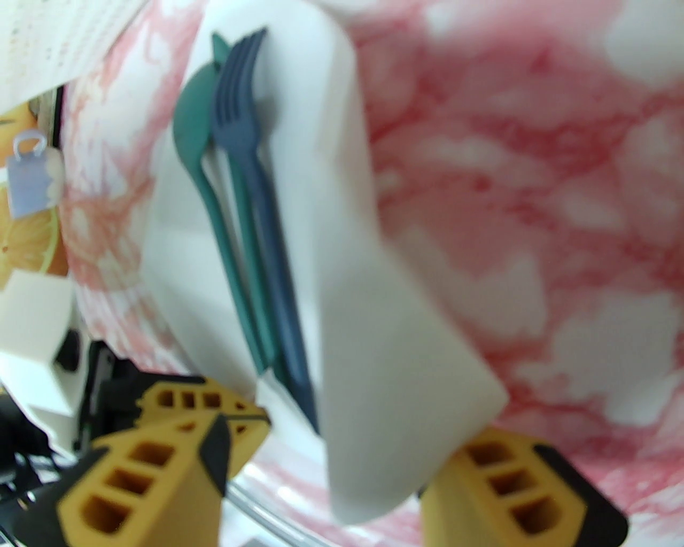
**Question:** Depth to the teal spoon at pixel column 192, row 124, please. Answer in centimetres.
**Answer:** It's 12.4 cm away.

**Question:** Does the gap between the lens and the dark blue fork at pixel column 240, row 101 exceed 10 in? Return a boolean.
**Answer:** false

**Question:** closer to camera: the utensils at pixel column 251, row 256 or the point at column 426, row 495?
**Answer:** I'd say the point at column 426, row 495.

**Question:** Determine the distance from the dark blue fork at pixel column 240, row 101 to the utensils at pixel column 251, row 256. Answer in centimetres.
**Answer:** It's about 5.7 cm.

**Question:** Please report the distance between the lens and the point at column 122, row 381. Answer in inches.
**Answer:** About 6.0 in from the camera.

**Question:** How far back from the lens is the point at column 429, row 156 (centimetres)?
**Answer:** The depth is 8.5 cm.

